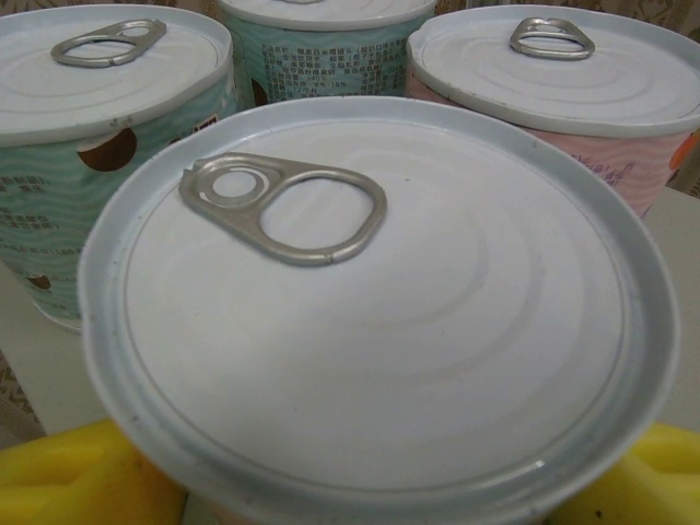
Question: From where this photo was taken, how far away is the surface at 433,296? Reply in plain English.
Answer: Seen from the camera, the surface at 433,296 lies at a depth of 5.1 cm.

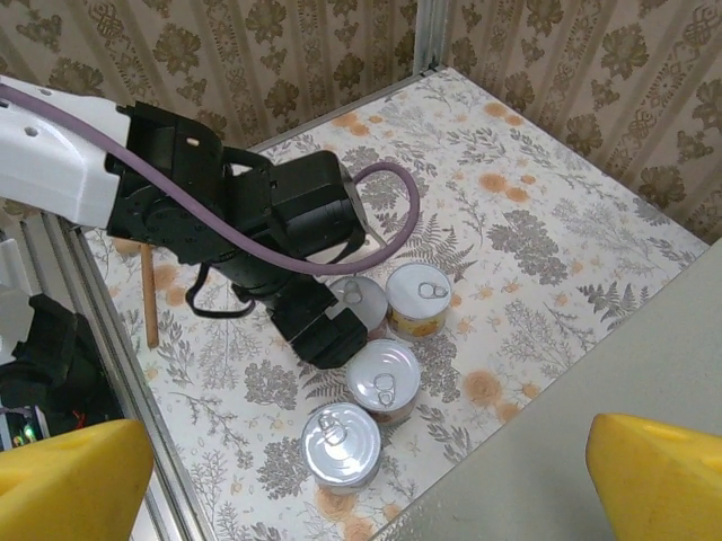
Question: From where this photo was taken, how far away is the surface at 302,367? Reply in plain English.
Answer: Seen from the camera, the surface at 302,367 lies at a depth of 51.4 cm.

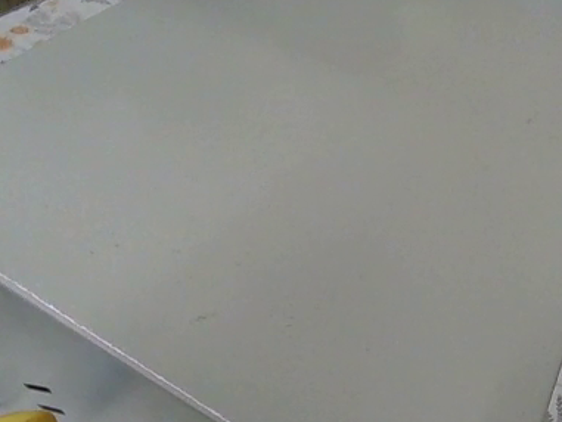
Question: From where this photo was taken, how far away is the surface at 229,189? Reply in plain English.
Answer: Seen from the camera, the surface at 229,189 lies at a depth of 18.0 cm.

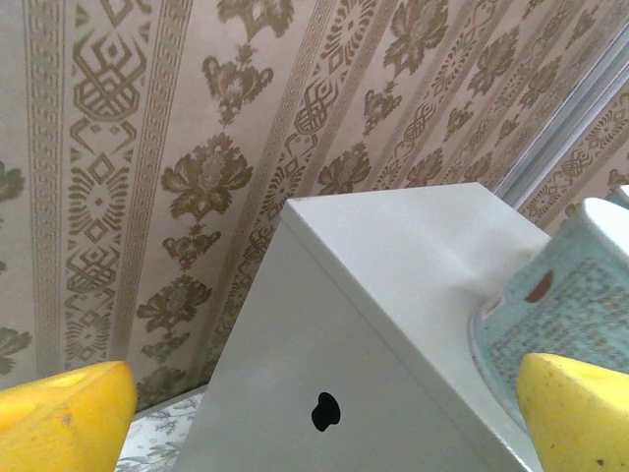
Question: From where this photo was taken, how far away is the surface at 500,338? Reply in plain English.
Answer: Seen from the camera, the surface at 500,338 lies at a depth of 13.5 cm.

